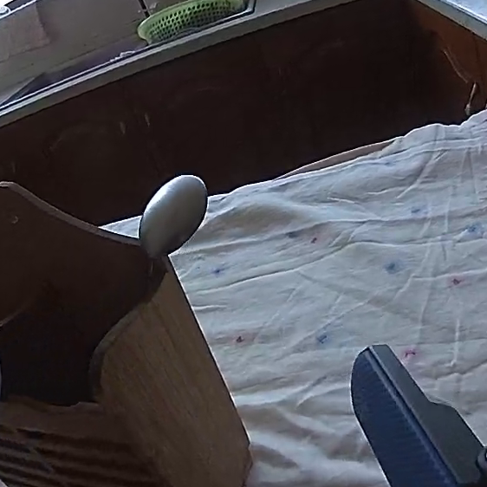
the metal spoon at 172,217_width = 2.2 cm
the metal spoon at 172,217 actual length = 3.6 cm
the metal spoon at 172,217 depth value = 21.2 cm
